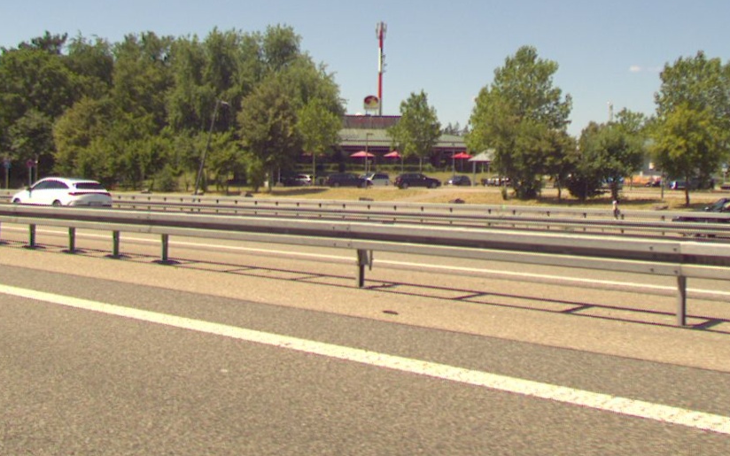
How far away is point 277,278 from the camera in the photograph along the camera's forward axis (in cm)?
1223

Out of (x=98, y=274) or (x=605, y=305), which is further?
(x=98, y=274)

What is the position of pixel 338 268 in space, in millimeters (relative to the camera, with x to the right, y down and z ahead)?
(-408, 601, 13730)

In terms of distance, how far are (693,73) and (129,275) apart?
63.1m

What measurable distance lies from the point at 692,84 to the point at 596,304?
203 ft

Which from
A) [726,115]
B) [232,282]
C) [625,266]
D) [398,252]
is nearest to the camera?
[625,266]

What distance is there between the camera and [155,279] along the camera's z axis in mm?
11886

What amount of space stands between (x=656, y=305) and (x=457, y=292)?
7.46ft

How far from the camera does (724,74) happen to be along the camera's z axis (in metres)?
66.4

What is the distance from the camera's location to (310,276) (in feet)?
40.8

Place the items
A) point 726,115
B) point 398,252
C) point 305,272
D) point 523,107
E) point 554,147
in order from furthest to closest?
point 523,107
point 726,115
point 554,147
point 305,272
point 398,252

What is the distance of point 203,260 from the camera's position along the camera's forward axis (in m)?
14.7

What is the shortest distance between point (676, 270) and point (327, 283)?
4.96m

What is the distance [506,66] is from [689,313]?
70.2 metres

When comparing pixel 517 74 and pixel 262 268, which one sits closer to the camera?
pixel 262 268

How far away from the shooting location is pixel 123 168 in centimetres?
7549

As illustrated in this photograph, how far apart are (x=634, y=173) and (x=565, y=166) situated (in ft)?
11.7

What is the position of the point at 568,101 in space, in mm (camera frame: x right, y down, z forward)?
(17918, -10872, 77315)

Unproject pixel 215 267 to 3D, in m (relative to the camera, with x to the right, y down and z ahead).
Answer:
(-2.27, 0.57, 13.55)

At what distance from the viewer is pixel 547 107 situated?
78.9 m

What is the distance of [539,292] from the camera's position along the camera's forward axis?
11.1 meters

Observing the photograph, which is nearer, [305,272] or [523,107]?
[305,272]

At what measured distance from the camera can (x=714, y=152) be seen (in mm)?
42336
